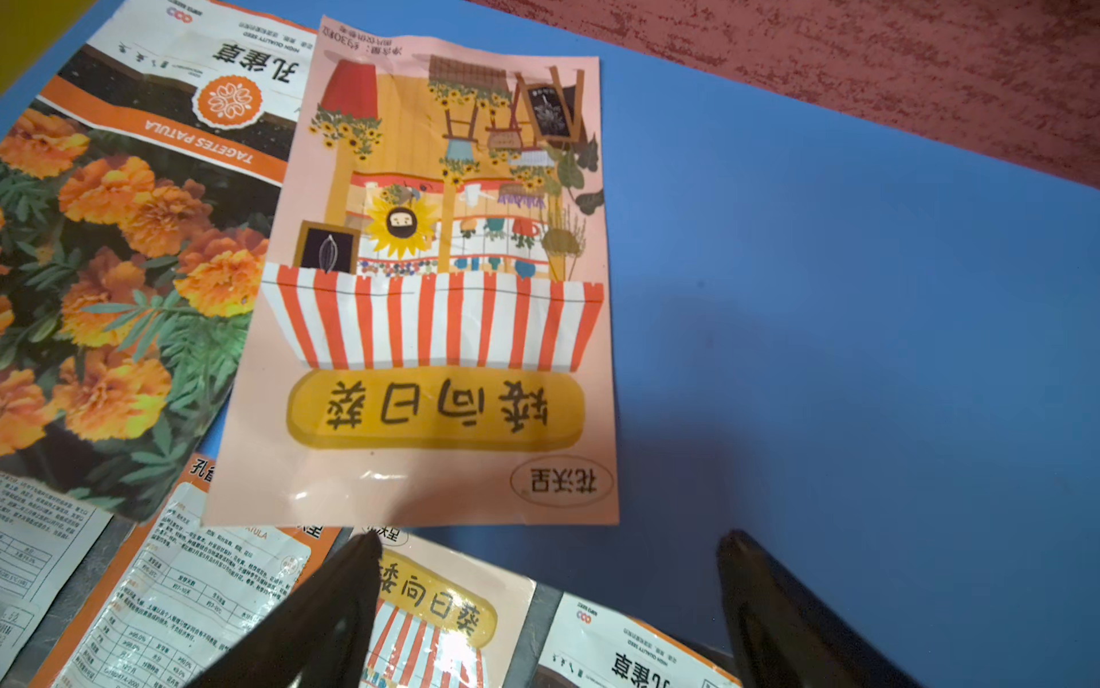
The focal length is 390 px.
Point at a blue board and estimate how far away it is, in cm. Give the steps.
Position in the image: (857, 278)
Endpoints: (593, 599), (745, 86)
Apparent size = √((745 - 593)² + (599 - 86)²) = 535 px
True size ≈ 19.5 cm
Distance from the camera = focal length × true size / apparent size = 390 × 19.5 / 535 = 14.2 cm
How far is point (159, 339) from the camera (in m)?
0.120
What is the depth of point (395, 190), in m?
0.141
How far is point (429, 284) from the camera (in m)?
0.130
